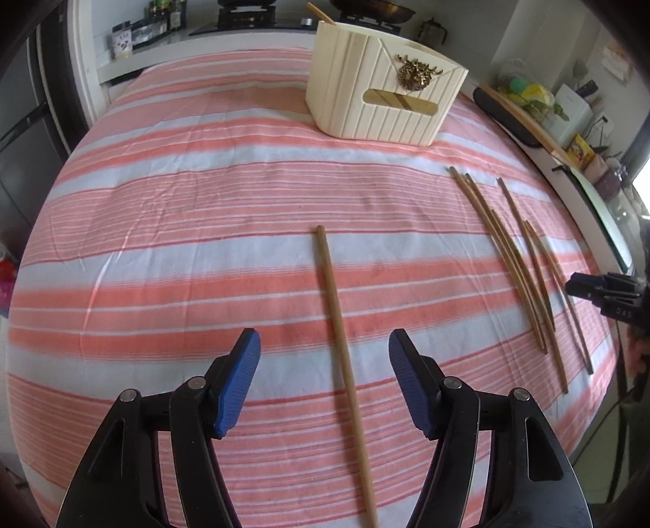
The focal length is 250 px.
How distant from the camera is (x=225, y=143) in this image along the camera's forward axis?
21.5 centimetres

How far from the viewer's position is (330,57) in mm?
187

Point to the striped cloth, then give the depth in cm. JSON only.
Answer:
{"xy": [183, 244], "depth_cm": 15.7}

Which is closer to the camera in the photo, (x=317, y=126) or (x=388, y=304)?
(x=388, y=304)

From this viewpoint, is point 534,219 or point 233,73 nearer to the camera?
point 534,219

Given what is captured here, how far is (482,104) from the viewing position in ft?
1.540

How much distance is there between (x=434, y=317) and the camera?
16.5 cm

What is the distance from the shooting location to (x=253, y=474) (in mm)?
98

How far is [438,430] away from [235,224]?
172 millimetres

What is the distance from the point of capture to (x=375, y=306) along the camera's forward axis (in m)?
0.162

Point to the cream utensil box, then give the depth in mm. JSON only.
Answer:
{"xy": [382, 105], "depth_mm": 219}

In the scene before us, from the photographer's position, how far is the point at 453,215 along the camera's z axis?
223 millimetres

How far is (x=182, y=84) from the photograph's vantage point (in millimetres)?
286

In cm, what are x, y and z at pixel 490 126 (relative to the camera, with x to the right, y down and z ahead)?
(41.2, -34.9, 43.8)

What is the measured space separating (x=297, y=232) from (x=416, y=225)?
103 millimetres

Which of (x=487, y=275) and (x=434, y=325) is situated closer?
(x=434, y=325)

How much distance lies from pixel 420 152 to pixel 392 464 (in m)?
0.316

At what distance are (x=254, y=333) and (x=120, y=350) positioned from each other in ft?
0.324

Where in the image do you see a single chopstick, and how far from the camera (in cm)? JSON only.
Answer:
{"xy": [339, 336], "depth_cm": 14.7}

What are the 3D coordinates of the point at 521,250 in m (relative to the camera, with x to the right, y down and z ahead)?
(0.233, -0.022, 0.227)
